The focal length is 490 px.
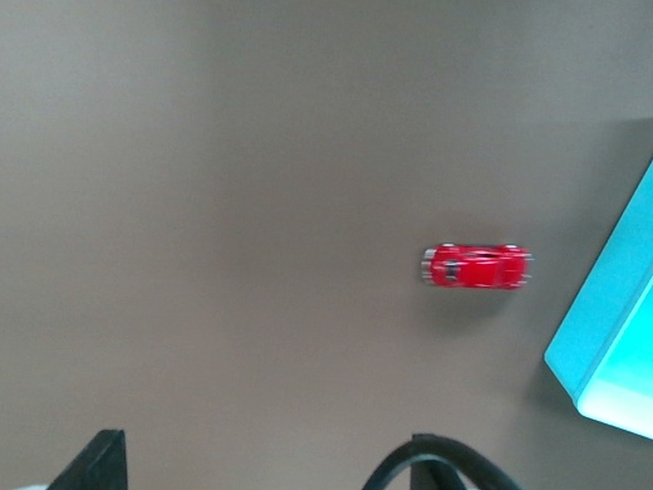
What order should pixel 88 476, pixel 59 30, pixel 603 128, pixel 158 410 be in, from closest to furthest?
1. pixel 88 476
2. pixel 59 30
3. pixel 603 128
4. pixel 158 410

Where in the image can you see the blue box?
(639, 327)

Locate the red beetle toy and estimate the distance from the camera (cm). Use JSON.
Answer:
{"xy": [476, 266], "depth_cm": 49.8}

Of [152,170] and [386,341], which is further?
[386,341]

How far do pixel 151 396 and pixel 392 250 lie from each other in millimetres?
320

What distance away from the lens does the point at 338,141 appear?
19.10 inches

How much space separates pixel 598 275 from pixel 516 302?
0.089 meters

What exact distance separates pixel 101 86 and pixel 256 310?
0.273 metres

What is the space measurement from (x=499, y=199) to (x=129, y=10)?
40.2cm

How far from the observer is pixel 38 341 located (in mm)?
522

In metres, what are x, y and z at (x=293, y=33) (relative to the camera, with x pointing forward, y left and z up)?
(0.461, 0.032, 0.198)

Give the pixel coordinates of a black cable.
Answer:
(372, 488)

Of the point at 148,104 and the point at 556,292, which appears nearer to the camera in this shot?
the point at 148,104

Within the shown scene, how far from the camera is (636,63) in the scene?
482mm

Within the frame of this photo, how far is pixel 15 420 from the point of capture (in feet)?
1.785

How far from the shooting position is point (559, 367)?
52.9cm

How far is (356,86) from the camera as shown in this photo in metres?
0.474

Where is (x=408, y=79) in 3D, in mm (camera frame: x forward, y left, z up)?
(475, -78, 158)

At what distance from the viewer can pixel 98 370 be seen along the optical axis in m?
0.533

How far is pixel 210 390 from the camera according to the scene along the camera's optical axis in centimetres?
54.4
